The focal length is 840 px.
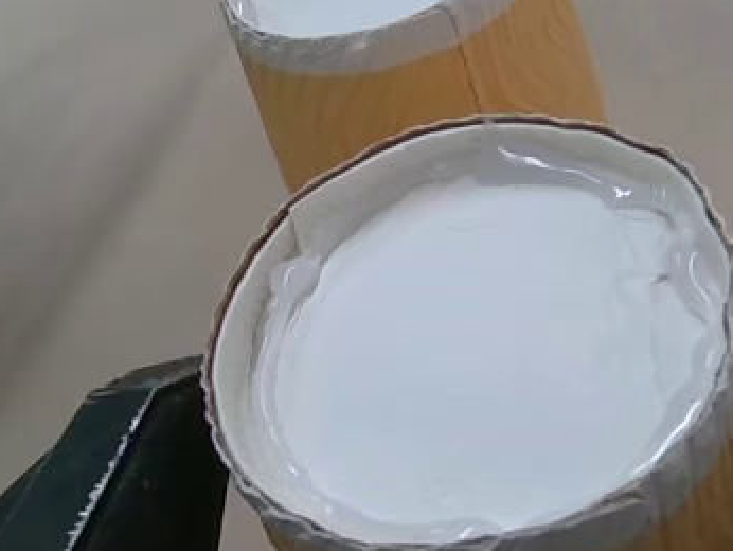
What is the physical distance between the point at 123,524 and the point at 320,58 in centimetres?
7.7

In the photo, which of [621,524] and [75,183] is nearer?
[621,524]

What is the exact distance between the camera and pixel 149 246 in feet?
0.786

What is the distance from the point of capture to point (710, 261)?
0.079 m

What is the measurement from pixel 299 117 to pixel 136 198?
139 millimetres

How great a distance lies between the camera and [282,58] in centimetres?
12.8

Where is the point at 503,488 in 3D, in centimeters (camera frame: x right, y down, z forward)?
(1.1, 1.8, 6.8)

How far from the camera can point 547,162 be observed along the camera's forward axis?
9.4 cm

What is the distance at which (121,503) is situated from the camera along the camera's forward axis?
0.068 meters

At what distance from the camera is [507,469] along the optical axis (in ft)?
0.227

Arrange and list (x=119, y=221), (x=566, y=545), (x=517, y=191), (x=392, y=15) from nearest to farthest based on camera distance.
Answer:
(x=566, y=545) → (x=517, y=191) → (x=392, y=15) → (x=119, y=221)

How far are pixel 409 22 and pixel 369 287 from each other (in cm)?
4.6

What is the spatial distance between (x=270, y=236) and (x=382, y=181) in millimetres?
14

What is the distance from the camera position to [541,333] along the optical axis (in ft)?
0.261

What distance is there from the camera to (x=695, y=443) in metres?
0.067

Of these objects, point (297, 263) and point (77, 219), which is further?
point (77, 219)

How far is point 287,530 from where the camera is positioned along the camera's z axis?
2.73 inches

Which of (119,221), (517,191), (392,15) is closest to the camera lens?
(517,191)

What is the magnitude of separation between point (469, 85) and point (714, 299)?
0.058 metres

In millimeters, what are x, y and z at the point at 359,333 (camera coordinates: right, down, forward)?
(-1, 6, 86)

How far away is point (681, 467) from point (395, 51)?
2.91 inches

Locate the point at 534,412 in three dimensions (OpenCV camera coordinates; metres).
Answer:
(0.015, 0.012, 0.073)

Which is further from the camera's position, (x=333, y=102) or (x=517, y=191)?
(x=333, y=102)
